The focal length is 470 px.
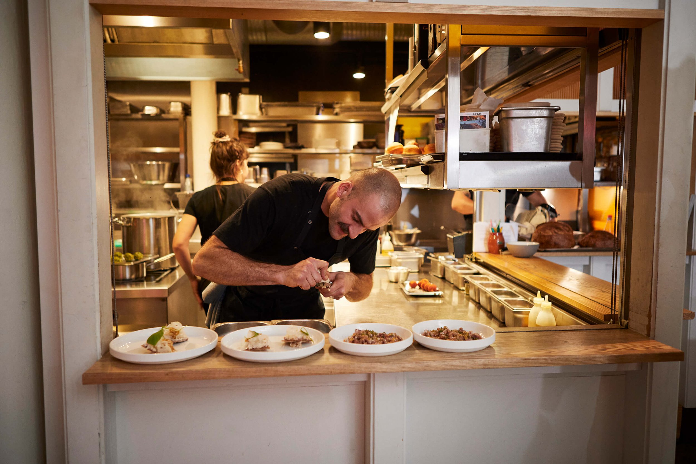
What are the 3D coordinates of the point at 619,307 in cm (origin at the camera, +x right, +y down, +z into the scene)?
(116, 32, 202)

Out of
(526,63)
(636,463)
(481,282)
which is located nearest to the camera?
(636,463)

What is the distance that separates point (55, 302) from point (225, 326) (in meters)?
0.71

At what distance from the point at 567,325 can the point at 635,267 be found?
1.62ft

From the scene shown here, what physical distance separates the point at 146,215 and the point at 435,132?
8.50ft

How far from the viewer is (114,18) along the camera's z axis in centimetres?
197

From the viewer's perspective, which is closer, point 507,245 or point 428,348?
point 428,348

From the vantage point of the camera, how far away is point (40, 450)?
5.84 feet

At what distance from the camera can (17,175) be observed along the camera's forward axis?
1.66 m

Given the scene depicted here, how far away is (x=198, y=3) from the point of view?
1.61 m

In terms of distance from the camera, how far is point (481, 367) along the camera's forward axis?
62.7 inches

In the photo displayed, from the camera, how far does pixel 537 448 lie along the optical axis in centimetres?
191

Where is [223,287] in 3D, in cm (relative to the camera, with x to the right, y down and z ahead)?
(-72, 32, 275)

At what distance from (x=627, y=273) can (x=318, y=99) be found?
5.62m

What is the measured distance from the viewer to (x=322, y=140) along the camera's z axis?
6359 mm

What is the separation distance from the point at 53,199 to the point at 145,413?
843 mm

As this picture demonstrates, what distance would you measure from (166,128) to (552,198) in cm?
550

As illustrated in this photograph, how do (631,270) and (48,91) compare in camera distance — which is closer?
(48,91)

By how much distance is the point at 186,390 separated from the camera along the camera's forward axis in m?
1.77

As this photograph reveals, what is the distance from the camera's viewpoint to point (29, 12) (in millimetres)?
1573

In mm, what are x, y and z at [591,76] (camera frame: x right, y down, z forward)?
(1050, -670, 2039)

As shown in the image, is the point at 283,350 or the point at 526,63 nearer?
the point at 283,350

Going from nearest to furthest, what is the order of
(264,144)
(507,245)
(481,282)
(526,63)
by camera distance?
(526,63) → (481,282) → (507,245) → (264,144)
